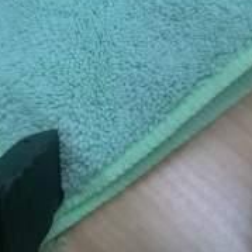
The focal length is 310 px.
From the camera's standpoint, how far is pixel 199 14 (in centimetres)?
9.7

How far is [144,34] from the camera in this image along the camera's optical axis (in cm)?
10.1

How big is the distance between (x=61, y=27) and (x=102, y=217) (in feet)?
0.220

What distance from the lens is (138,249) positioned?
98 millimetres

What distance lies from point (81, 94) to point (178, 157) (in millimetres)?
41

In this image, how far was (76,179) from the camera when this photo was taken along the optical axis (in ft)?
0.294

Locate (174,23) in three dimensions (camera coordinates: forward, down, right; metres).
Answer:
(0.099, -0.034, 0.016)

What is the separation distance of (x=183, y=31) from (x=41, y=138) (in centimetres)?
5.5

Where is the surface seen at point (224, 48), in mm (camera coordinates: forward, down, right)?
(91, -24, 30)

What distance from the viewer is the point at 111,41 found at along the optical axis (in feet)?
0.338

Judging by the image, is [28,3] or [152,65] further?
[28,3]

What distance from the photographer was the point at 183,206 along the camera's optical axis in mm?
103

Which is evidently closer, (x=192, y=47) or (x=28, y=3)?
(x=192, y=47)

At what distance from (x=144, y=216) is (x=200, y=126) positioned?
0.038m

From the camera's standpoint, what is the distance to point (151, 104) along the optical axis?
9.3cm

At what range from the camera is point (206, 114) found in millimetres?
107

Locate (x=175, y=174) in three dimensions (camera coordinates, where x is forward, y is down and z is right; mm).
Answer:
(108, 17, 18)

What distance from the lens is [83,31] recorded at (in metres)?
0.107

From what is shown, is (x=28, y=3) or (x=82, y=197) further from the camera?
(x=28, y=3)

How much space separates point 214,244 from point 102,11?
0.088 meters
